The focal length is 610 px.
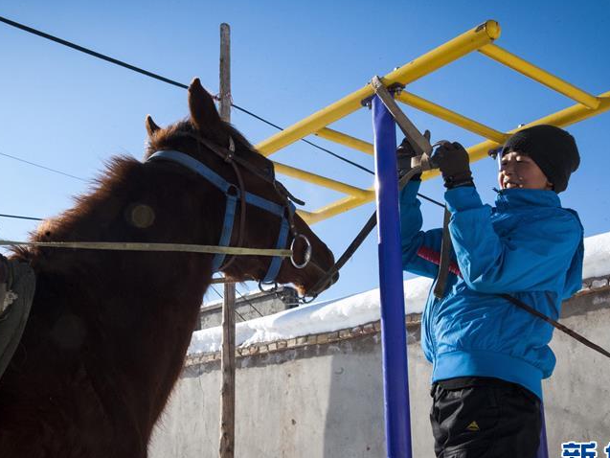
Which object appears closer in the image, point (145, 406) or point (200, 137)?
point (145, 406)

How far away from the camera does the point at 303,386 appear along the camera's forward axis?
6.12 metres

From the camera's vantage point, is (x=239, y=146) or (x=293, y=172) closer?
(x=239, y=146)

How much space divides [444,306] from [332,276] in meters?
0.65

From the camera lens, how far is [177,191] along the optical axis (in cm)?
223

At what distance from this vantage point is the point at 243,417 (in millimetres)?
6756

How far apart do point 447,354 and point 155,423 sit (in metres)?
1.01

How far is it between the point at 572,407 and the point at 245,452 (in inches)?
143

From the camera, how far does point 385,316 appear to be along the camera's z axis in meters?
2.28

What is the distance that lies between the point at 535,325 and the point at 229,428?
4962mm

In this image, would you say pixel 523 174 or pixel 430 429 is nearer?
pixel 523 174

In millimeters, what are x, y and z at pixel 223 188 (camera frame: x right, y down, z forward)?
(-318, -159, 2372)

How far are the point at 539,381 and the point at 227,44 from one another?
23.4 ft

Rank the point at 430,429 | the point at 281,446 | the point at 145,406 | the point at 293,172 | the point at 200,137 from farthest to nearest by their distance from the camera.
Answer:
1. the point at 281,446
2. the point at 430,429
3. the point at 293,172
4. the point at 200,137
5. the point at 145,406

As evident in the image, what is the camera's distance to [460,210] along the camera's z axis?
81.2 inches

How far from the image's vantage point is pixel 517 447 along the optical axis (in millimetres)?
1857

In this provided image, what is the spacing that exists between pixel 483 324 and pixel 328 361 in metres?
4.05

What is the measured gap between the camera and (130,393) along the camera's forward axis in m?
1.85

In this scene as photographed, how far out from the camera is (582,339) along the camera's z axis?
2.46 meters

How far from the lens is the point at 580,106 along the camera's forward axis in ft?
10.5

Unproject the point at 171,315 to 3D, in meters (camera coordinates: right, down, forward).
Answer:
(-0.46, 0.30, 2.08)

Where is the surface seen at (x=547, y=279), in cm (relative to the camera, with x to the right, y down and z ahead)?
(85, 18, 217)

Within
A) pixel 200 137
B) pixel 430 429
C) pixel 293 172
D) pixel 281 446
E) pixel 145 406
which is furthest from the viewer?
pixel 281 446
